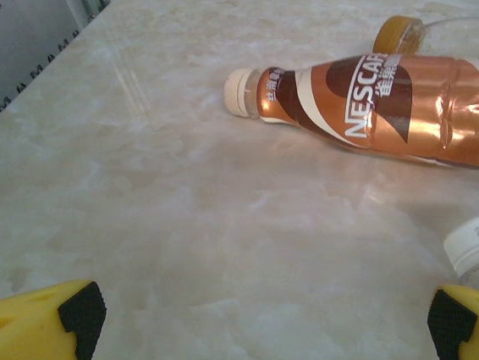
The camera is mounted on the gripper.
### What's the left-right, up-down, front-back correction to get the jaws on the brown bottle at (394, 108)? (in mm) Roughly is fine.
right by 64; up by 31; forward by 92

